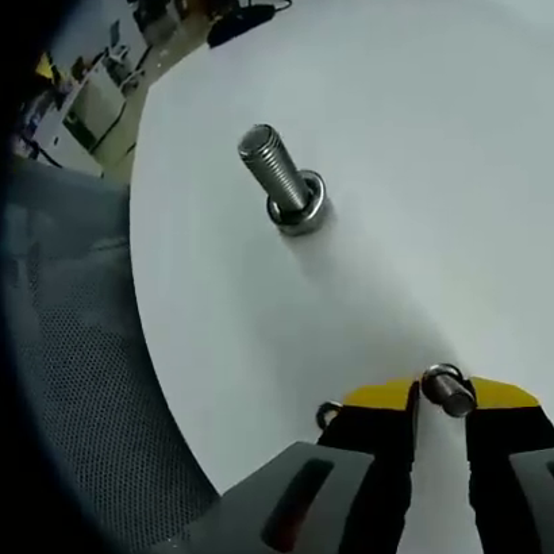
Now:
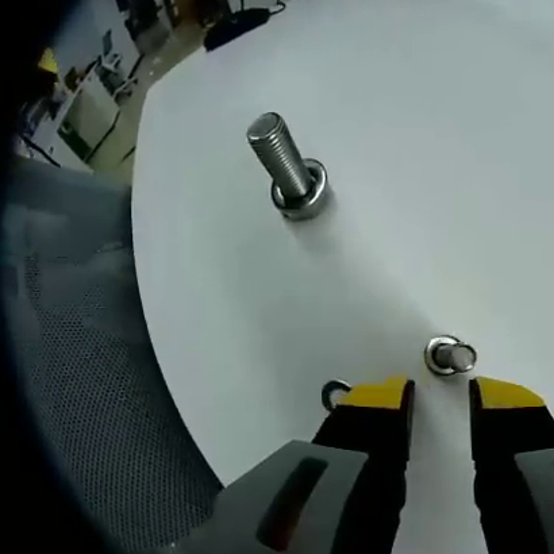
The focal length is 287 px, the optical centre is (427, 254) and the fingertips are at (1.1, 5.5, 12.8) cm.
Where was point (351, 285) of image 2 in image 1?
[351, 301]
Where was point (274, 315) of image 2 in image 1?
[272, 329]
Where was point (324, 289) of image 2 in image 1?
[323, 305]
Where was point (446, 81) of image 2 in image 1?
[454, 85]
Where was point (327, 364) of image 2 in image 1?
[324, 377]
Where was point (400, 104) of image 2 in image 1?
[405, 110]
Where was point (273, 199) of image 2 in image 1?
[269, 213]
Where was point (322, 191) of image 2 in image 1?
[320, 204]
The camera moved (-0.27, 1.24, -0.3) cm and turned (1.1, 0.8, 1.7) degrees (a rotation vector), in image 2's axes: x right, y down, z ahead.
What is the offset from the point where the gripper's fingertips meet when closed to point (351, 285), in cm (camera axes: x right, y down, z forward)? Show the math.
Same point in image 1: (351, 301)
Lens distortion: small
Without the rotation = (351, 301) rotated by (-1.1, -0.8, -1.7) degrees = (348, 309)
Disparity in y = 309 - 285 = 24 px
Pixels from centre = 309 - 254 = 55 px
Depth = (focal length * move down - pixels from centre * move ahead) / disparity = (287 * 1.24 - 55 * (-0.3)) / 24 = (355.88 - (-16.5)) / 24 = 372.38 / 24 = 15.5 cm
Right of the camera = (x - centre x) * depth / focal length = (351 - 427) * 15.5 / 287 = -4.1 cm
Down from the camera = (y - centre y) * depth / focal length = (285 - 254) * 15.5 / 287 = 1.7 cm
Offset = (right, down, depth) - fingertips = (-4.1, 1.7, 15.5) - (1.1, 5.5, 12.8) = (-5.2, -3.8, 2.7) cm
Is that point where the fingertips would close? no
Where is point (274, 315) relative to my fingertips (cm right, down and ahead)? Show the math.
Same point in image 1: (272, 329)
Lens distortion: too large to triangulate
Depth: about 14.2 cm
Right of the camera: about -8.6 cm
Down from the camera: about 3.4 cm
Offset = (right, down, depth) - fingertips = (-8.6, 3.4, 14.2) - (1.1, 5.5, 12.8) = (-9.7, -2.1, 1.4) cm
Is that point where the fingertips would close? no
